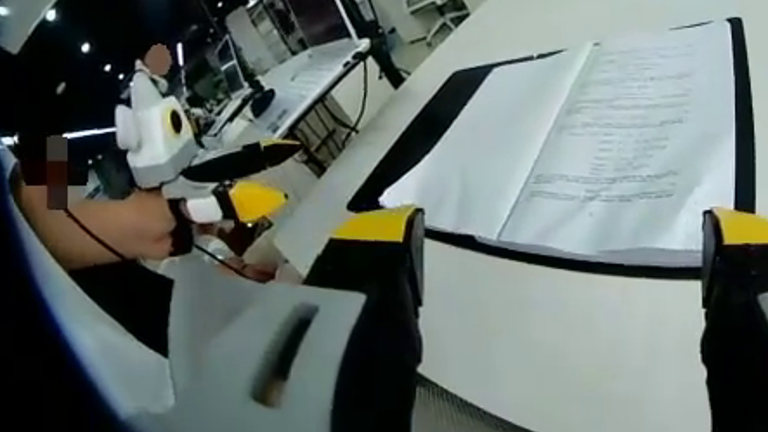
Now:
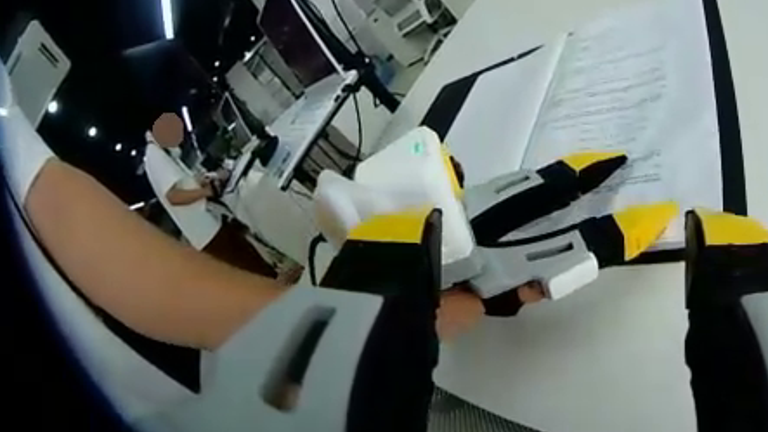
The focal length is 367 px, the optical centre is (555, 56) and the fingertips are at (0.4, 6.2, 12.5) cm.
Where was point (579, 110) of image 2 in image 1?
[600, 120]
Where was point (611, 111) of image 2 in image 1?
[631, 127]
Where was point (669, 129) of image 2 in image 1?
[687, 152]
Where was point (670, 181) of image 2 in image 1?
[683, 199]
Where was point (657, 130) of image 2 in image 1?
[676, 152]
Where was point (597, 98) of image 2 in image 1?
[618, 111]
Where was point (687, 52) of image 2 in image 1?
[712, 83]
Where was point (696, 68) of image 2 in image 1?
[719, 99]
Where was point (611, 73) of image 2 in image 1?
[635, 90]
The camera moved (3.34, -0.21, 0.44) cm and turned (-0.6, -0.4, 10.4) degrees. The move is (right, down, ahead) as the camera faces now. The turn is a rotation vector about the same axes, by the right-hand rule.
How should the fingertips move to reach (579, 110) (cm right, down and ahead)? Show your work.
Match in image 1: (600, 120)
Lens distortion: small
Without the rotation = (600, 120) rotated by (0.6, 0.4, -10.4) degrees = (613, 107)
Disparity in x = 613 − 579 = 34 px
Pixels from centre = 613 − 555 = 58 px
Depth = (focal length × move right − pixels from centre × move ahead) / disparity = (367 × 3.34 − 58 × 0.44) / 34 = (1225.78 − 25.52) / 34 = 1200.26 / 34 = 35.3 cm
Right of the camera = (x − centre x) × depth / focal length = (579 − 555) × 35.3 / 367 = 2.3 cm
Down from the camera = (y − centre y) × depth / focal length = (110 − 56) × 35.3 / 367 = 5.2 cm
From the fingertips = (right, down, depth) − fingertips = (2.3, 5.2, 35.3) − (0.4, 6.2, 12.5) = (1.9, -1.0, 22.8) cm
Would the fingertips close on that exact spot? no
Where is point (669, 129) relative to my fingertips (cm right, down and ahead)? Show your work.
Match in image 1: (687, 152)
Lens distortion: too large to triangulate
Depth by eye ≈ 26.7 cm
Right of the camera ≈ 8.7 cm
Down from the camera ≈ 5.6 cm
From the fingertips = (right, down, depth) − fingertips = (8.7, 5.6, 26.7) − (0.4, 6.2, 12.5) = (8.3, -0.6, 14.2) cm
Would the fingertips close on that exact spot? no
